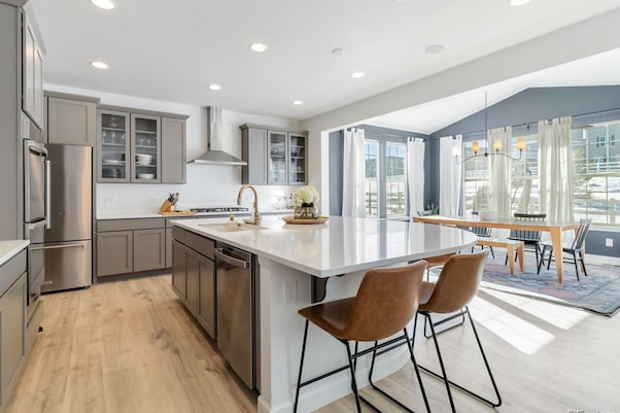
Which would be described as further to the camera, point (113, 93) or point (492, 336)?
point (113, 93)

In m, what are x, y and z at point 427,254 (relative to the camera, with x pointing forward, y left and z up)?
(1.55, -0.57, -0.23)

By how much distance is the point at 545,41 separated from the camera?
9.67ft

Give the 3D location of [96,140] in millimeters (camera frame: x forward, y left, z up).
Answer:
(4021, 2751, 848)

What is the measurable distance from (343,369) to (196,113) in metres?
4.68

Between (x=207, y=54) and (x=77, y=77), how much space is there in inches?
74.8

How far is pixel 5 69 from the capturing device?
194cm

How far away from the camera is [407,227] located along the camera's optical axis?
2.59m

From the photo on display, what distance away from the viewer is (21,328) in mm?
1858

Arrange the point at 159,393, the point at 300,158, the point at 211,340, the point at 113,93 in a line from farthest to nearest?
the point at 300,158 → the point at 113,93 → the point at 211,340 → the point at 159,393

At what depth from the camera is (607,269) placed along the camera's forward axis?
4.83 metres

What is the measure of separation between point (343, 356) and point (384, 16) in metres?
2.62

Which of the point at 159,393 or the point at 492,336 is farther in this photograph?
the point at 492,336

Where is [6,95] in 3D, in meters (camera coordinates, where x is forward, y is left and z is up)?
(1.94, 1.90, 0.70)

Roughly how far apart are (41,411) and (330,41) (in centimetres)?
343

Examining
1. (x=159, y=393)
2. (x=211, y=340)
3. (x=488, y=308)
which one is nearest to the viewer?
(x=159, y=393)

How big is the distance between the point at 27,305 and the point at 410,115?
660cm

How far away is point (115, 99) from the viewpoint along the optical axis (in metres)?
4.50

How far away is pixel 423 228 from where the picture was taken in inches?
99.0

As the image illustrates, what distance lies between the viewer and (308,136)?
243 inches

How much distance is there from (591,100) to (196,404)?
7.15 meters

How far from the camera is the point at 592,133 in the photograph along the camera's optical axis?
5606mm

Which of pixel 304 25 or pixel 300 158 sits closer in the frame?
pixel 304 25
